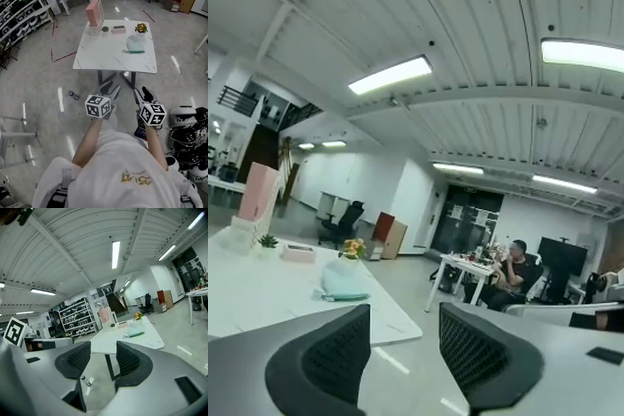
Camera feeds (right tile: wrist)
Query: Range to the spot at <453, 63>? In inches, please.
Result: 69.6 in
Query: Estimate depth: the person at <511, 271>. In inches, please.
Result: 80.7 in
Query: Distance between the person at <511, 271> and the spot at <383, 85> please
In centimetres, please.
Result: 279.1 cm
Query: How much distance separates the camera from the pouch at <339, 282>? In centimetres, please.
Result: 52.6 cm
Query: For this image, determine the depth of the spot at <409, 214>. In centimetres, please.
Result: 445.3 cm
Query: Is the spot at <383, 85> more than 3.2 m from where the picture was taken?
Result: no
